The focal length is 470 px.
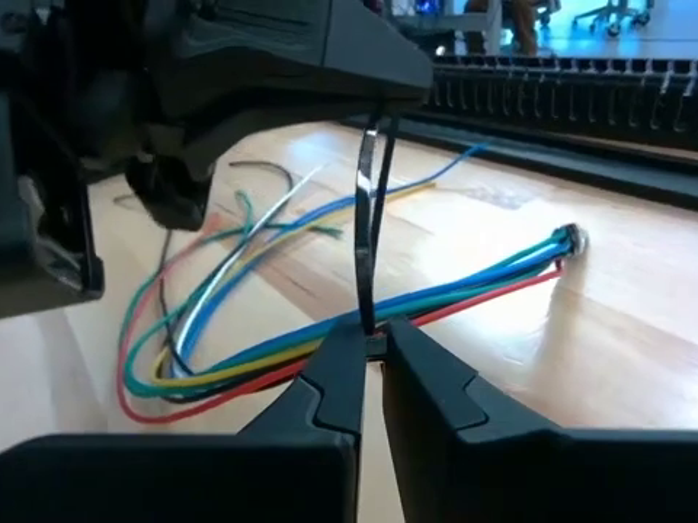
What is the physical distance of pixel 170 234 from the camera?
29.9 centimetres

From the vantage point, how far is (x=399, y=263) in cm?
24.2

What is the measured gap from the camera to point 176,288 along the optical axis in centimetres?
24.7

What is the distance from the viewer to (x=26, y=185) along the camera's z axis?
11.0 cm

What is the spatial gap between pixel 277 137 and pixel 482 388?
412 mm

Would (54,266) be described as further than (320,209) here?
No

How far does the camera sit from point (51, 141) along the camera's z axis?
0.128m

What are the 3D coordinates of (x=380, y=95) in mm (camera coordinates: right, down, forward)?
(9, -49, 140)

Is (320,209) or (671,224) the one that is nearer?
(671,224)

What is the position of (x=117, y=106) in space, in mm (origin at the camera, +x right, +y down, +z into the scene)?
(-65, -43, 129)

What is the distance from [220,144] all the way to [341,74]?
0.049m

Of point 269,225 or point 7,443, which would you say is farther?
point 269,225

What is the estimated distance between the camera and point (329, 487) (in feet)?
0.114

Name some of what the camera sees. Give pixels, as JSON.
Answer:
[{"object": "thin dark ziptie", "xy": [367, 231]}, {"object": "cables", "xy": [310, 333]}]

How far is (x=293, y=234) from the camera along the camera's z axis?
28.2 centimetres

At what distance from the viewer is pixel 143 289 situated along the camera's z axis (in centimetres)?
24.8

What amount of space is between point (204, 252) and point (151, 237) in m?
0.048
